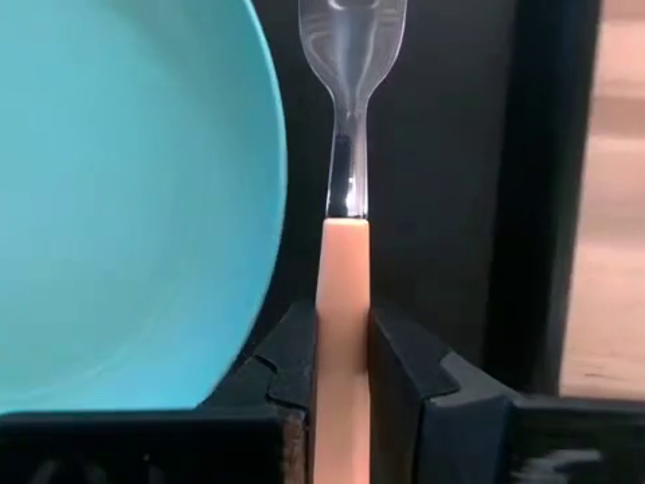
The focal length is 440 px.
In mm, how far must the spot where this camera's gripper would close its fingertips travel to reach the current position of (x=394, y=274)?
74

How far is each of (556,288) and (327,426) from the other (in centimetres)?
10.8

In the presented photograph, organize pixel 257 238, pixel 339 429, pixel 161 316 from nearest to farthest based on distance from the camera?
pixel 339 429, pixel 257 238, pixel 161 316

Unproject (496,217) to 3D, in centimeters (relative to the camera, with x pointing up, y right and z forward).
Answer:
(1.0, 6.8, 17.7)

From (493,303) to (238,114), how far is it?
0.404 ft

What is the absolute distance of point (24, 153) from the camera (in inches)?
6.71

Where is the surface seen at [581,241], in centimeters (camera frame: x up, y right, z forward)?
(0.0, 10.4, 18.2)

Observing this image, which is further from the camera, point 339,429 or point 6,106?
point 6,106

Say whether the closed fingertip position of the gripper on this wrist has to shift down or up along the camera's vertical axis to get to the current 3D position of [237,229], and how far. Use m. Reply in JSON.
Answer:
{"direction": "up", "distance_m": 0.024}

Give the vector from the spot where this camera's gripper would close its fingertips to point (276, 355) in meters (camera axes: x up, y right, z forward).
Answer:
(0.000, -0.011, -0.036)

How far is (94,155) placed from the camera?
17.0 centimetres

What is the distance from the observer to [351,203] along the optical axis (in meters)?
0.104

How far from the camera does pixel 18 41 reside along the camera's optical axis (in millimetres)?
167

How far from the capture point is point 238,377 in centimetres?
6.5

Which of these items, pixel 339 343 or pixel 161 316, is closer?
pixel 339 343

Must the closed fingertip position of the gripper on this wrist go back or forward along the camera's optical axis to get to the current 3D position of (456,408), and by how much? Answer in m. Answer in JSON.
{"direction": "back", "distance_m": 0.051}

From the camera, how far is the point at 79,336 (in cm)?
17.3

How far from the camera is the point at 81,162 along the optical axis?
0.171 meters

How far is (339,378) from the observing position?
96 mm

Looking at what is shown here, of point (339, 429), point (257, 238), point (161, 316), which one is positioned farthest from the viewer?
point (161, 316)

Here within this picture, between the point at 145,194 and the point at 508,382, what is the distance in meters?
0.161

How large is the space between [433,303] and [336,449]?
0.097m

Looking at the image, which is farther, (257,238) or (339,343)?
(257,238)

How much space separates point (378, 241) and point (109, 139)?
0.116 metres

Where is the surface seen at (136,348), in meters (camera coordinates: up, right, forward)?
(-0.043, -0.075, 0.170)

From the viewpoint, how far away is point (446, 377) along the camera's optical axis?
0.068 meters

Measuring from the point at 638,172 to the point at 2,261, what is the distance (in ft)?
0.862
